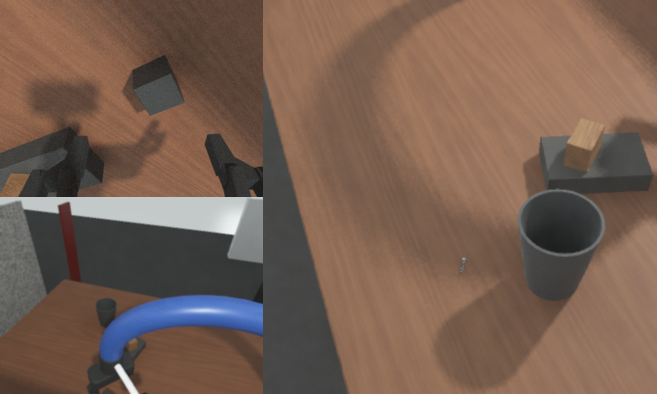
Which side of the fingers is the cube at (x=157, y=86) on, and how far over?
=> 10 mm to the right
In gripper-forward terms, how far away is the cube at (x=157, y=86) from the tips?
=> about 46 mm
